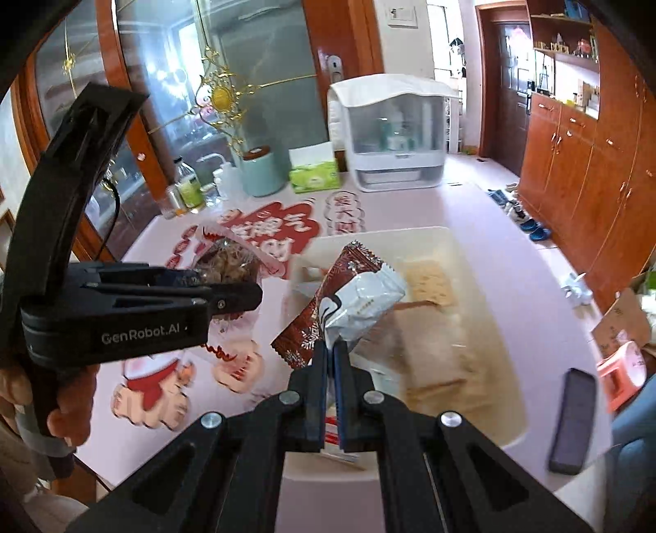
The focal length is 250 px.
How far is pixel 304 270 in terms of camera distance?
1.220 ft

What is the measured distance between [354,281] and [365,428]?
3.11 inches

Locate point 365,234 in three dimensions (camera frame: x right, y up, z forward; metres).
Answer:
(0.053, 0.069, 0.359)

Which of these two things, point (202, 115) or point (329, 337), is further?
point (202, 115)

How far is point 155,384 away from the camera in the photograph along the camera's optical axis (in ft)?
1.068

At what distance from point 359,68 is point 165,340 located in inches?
29.62

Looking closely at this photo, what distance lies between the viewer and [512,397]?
0.589 feet

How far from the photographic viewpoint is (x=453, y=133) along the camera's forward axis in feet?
8.063

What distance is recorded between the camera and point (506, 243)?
1.390 ft

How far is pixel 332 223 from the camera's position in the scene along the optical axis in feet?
1.776

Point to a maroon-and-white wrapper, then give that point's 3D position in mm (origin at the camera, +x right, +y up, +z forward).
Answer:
[349,304], at (10, -11, 129)

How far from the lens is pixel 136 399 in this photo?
0.997ft

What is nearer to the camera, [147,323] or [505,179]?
[147,323]

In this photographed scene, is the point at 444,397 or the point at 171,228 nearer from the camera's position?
the point at 444,397

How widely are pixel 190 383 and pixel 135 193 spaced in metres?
1.789

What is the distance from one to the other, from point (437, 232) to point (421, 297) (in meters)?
0.103

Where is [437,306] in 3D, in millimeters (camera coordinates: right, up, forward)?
(132, -30, 285)

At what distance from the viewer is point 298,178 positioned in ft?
2.068
